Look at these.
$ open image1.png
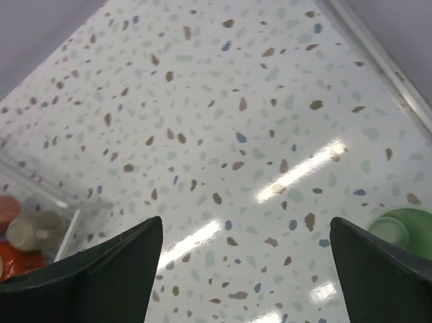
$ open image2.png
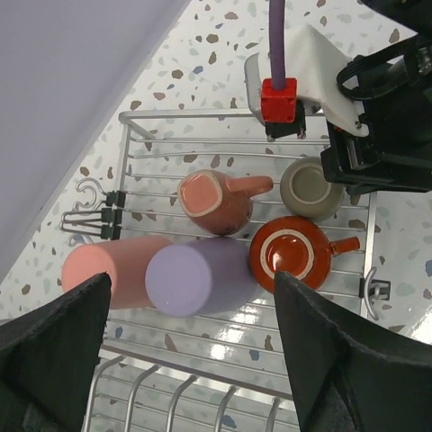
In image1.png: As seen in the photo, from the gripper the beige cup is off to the left.
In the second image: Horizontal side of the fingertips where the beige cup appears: right
